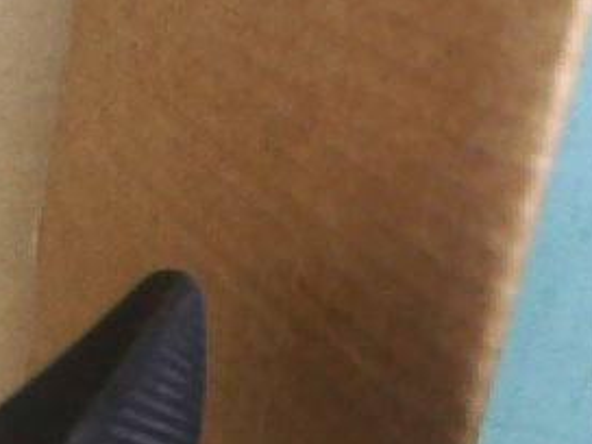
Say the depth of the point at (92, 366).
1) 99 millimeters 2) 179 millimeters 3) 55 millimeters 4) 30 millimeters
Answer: 1)
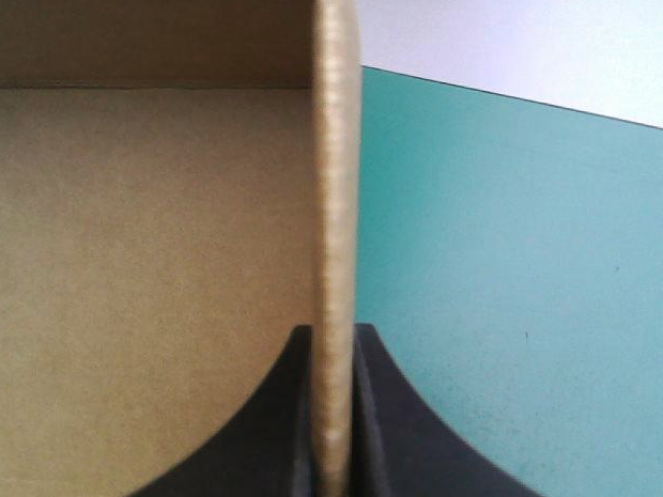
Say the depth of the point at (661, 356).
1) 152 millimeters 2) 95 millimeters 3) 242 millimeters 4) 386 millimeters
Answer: 4)
